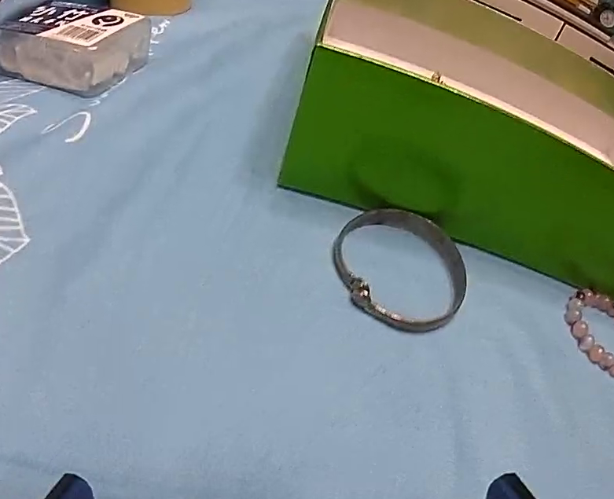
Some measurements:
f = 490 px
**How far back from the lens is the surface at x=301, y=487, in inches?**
Looks like 5.2 inches.

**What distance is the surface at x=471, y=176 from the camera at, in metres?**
It's about 0.199 metres away.

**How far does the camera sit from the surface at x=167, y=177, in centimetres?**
Estimated at 20.7 centimetres.

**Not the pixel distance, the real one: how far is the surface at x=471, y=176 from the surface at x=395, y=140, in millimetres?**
36 millimetres

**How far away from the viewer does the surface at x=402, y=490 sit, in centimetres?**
The camera is 13.8 centimetres from the surface at x=402, y=490.

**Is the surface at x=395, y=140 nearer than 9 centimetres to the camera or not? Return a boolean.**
False

